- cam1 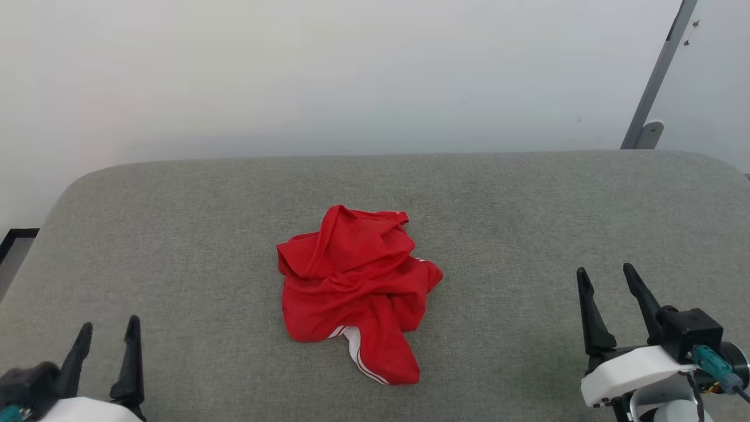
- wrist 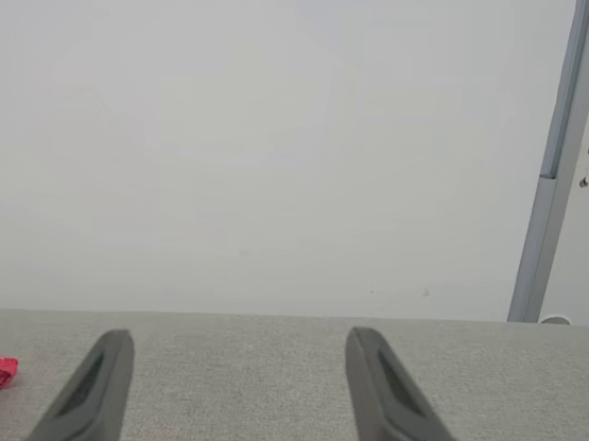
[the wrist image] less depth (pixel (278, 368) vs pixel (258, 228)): pixel (278, 368)
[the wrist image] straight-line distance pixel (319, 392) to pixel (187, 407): 0.093 meters
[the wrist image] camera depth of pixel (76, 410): 0.079 meters
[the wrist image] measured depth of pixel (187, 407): 0.338 meters
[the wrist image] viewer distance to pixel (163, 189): 0.607 meters
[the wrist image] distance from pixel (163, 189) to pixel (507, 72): 0.391 meters
